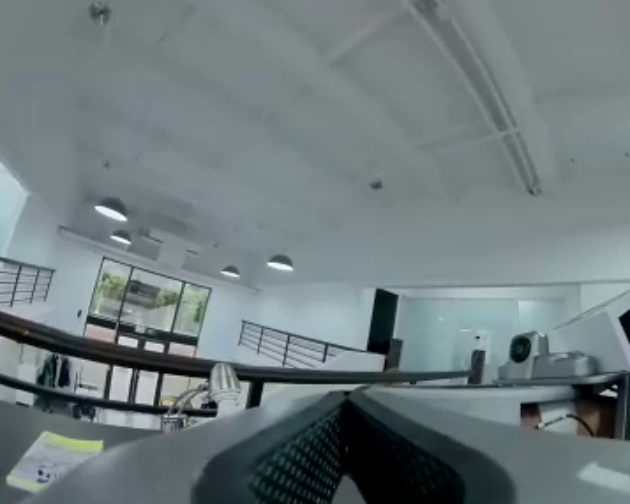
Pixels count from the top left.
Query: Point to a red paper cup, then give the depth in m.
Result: no red paper cup in view
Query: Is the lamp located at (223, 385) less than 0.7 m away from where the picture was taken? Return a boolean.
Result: true
